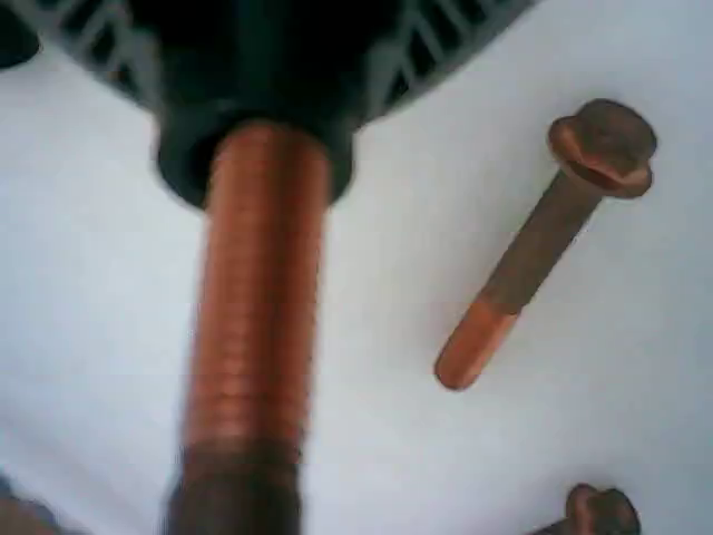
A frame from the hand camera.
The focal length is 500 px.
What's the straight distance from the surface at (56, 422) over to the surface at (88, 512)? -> 4.0 centimetres
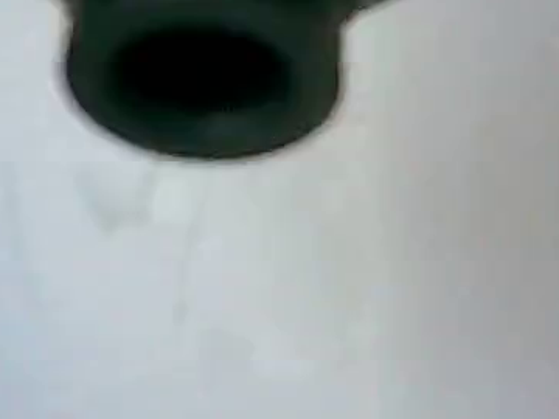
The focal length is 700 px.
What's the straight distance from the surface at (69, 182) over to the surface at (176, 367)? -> 7.5 centimetres
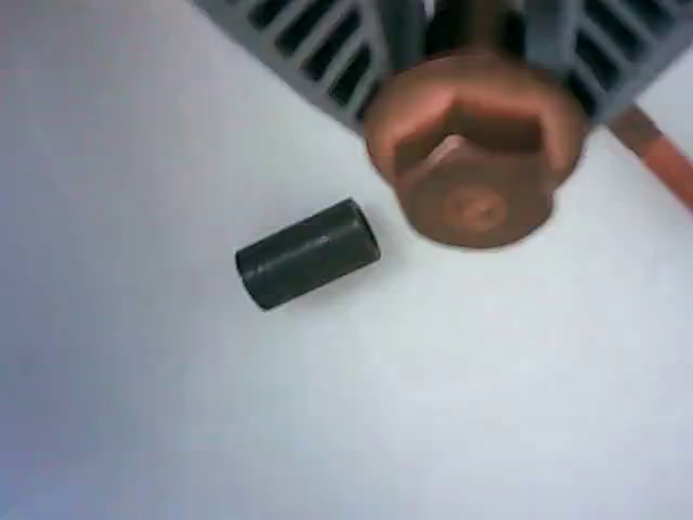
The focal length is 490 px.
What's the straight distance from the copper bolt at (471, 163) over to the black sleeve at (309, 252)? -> 17.4 centimetres
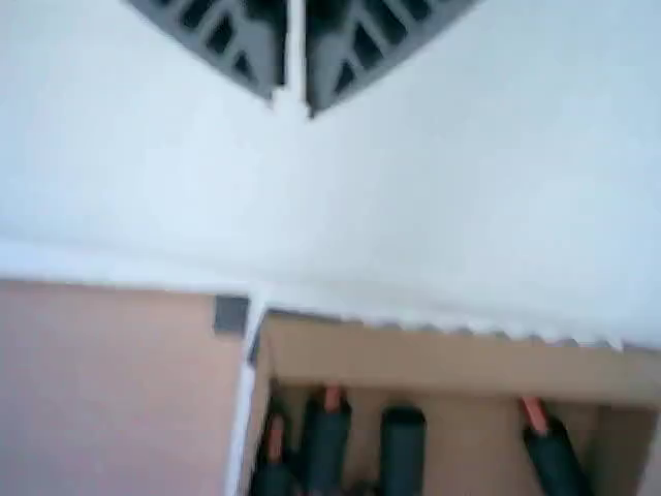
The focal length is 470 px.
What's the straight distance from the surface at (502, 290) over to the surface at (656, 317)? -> 10.8 centimetres
